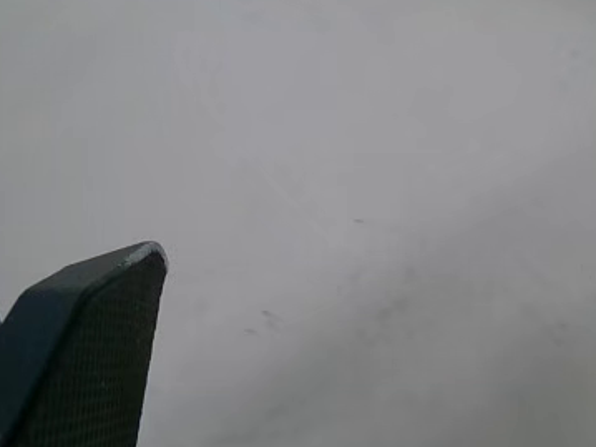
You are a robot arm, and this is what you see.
**If I drew a straight line from pixel (485, 288) to pixel (118, 255), how long would it be (mm)?**
approximately 97 mm

**distance camera pixel (133, 275)
In mm, please.**
approximately 88 mm

**How far is pixel (585, 190) from where the picture was taken (mm)?**
approximately 160 mm

**Pixel (110, 284) is how far from the camera (mm)?**
approximately 80 mm

**Guess how far pixel (502, 296) is from the lens. In mm, please.**
approximately 155 mm

**I'm trying to tell which is farther from the camera, pixel (485, 288) or pixel (118, 255).**
pixel (485, 288)

